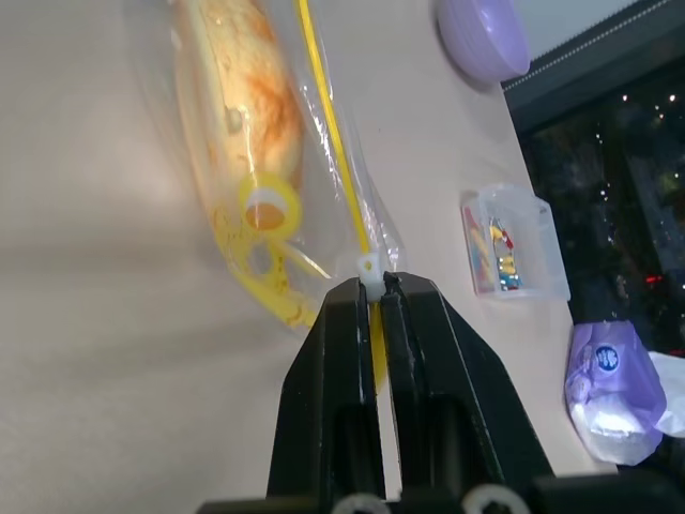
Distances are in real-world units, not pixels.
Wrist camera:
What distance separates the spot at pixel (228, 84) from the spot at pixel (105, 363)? around 10.8 cm
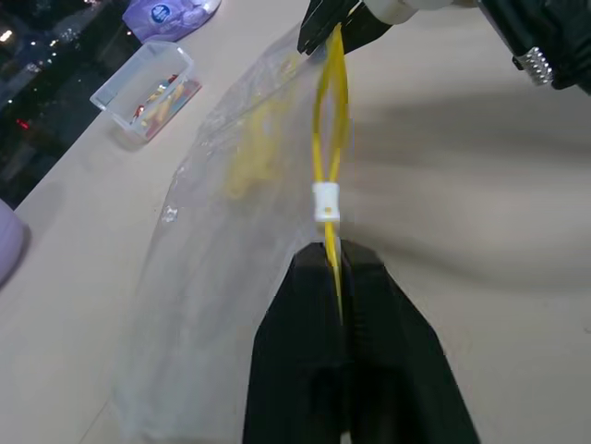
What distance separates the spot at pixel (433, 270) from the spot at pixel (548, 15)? around 9.2 cm
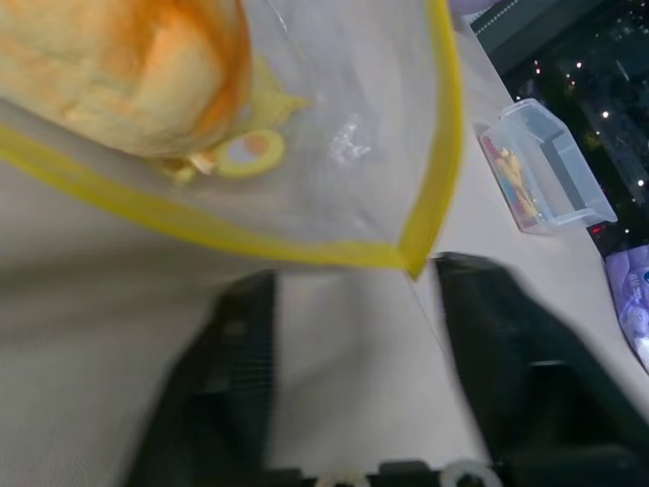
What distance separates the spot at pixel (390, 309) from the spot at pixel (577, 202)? around 30.4 cm
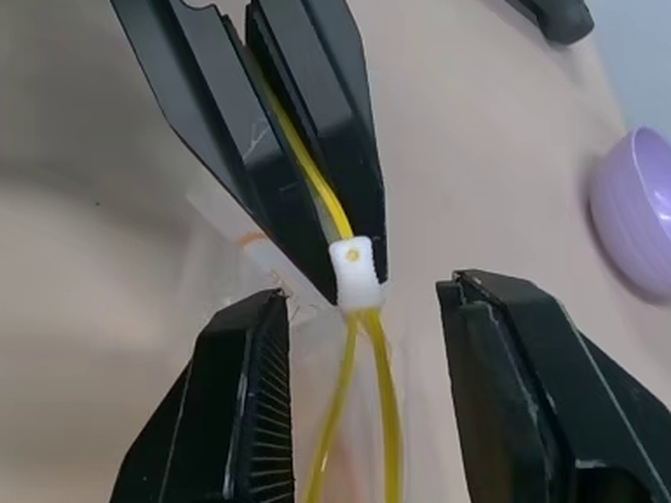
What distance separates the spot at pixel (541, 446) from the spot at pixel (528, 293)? around 2.1 cm
